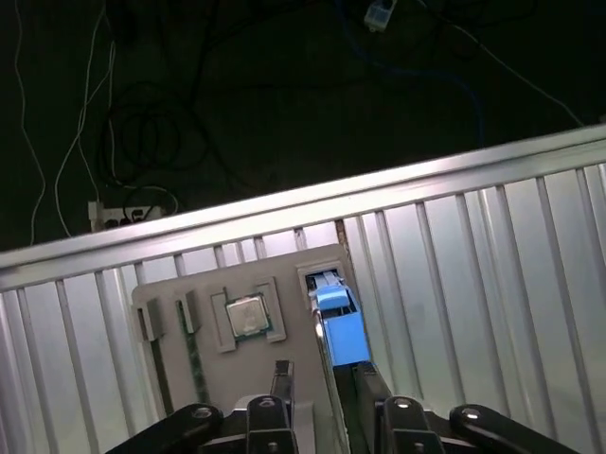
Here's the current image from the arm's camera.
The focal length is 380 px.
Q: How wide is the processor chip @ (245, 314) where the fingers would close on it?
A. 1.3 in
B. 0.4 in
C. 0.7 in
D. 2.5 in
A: A
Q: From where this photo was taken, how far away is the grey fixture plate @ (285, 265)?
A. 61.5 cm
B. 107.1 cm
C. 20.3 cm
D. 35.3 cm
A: D
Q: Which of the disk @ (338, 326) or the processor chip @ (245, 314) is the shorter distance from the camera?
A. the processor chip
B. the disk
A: B
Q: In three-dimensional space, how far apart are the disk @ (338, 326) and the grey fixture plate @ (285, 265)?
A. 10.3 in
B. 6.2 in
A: B
